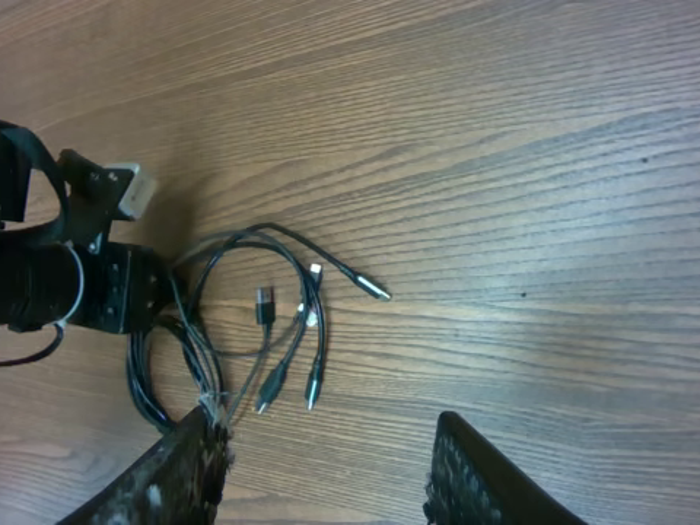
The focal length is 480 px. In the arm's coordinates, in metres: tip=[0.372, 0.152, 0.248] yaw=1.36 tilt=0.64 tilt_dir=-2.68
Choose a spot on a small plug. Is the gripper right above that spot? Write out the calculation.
Small plug: pixel (273, 384)
Spot straight below the gripper: (492, 329)
Offset right in the picture ~ -0.178 m
Offset up in the picture ~ -0.053 m
Picture right, in the arm's axes = (cos(yaw), sin(yaw)) = (cos(1.36), sin(1.36)) = (0.209, 0.978)
Picture up, in the arm's axes = (-sin(yaw), cos(yaw)) = (-0.978, 0.209)
Move = offset right * picture right + offset up * picture up = -0.178 * (0.209, 0.978) + (-0.053) * (-0.978, 0.209) = (0.015, -0.185) m
New position = tip + move = (0.372, 0.152) + (0.015, -0.185) = (0.387, -0.033) m
Distance to move = sqrt(0.015**2 + (-0.185)**2) = 0.186 m
Lined up (within 0.02 m)? 0.186 >= 0.02, so no
